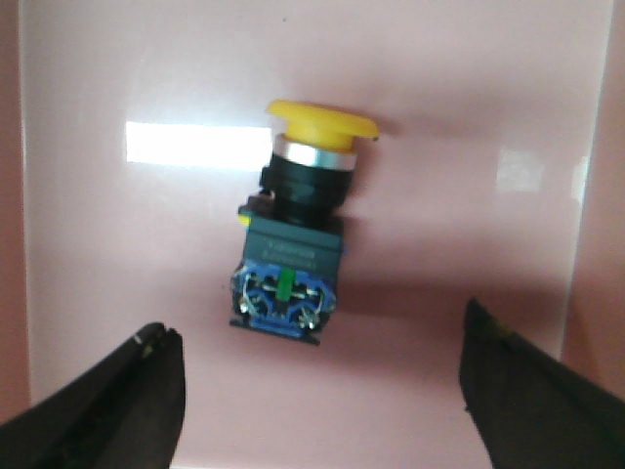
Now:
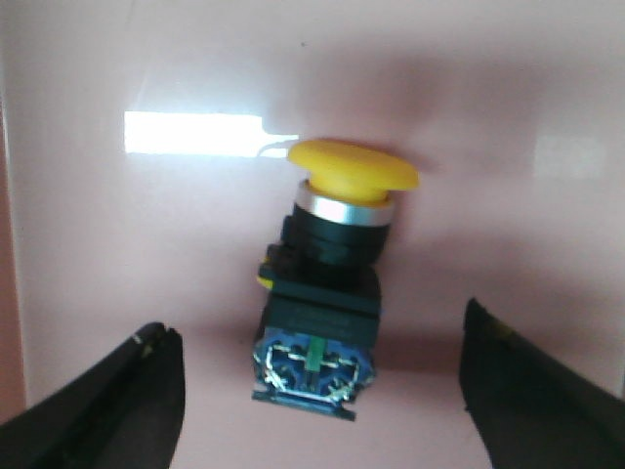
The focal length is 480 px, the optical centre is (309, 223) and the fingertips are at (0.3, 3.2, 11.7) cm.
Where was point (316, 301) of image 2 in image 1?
[287, 236]
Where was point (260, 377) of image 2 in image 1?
[237, 308]
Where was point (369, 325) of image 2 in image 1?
[332, 258]
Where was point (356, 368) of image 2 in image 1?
[321, 298]
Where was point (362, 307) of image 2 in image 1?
[327, 243]
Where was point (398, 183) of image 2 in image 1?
[362, 130]
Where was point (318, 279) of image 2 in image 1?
[290, 218]
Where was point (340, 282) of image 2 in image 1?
[308, 221]
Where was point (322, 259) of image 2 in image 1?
[293, 198]
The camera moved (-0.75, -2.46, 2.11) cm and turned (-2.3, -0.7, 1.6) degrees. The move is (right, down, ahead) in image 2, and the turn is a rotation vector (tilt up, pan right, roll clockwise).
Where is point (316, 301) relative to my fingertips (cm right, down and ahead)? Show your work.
Match in image 1: (287, 236)
Lens distortion: small
Corrected for the turn = (287, 236) rotated by (2.3, 0.7, -1.6) degrees = (293, 217)
Parallax in y = 217 - 301 = -84 px
Pixels from centre = 217 - 223 = -6 px
Depth = (focal length · move down - pixels from centre · move ahead) / parallax = (480 · (-2.46) - (-6) · 2.11) / (-84) = (-1180.8 - (-12.66)) / (-84) = -1168.14 / (-84) = 13.9 cm
Right of the camera = (x - centre x) · depth / focal length = (316 - 309) · 13.9 / 480 = 0.2 cm
Down from the camera = (y - centre y) · depth / focal length = (301 - 223) · 13.9 / 480 = 2.3 cm
Offset = (right, down, depth) - fingertips = (0.2, 2.3, 13.9) - (0.3, 3.2, 11.7) = (-0.1, -0.9, 2.2) cm
Between the fingers? no
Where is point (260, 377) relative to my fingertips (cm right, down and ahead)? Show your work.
Match in image 1: (237, 308)
Lens distortion: small
Corrected for the turn = (237, 308) rotated by (2.3, 0.7, -1.6) degrees = (246, 290)
Parallax in y = 290 - 377 = -87 px
Pixels from centre = 290 - 223 = 67 px
Depth = (focal length · move down - pixels from centre · move ahead) / parallax = (480 · (-2.46) - 67 · 2.11) / (-87) = (-1180.8 - 141.37) / (-87) = -1322.17 / (-87) = 15.2 cm
Right of the camera = (x - centre x) · depth / focal length = (260 - 309) · 15.2 / 480 = -1.6 cm
Down from the camera = (y - centre y) · depth / focal length = (377 - 223) · 15.2 / 480 = 4.9 cm
Offset = (right, down, depth) - fingertips = (-1.6, 4.9, 15.2) - (0.3, 3.2, 11.7) = (-1.9, 1.7, 3.5) cm
Between the fingers? no
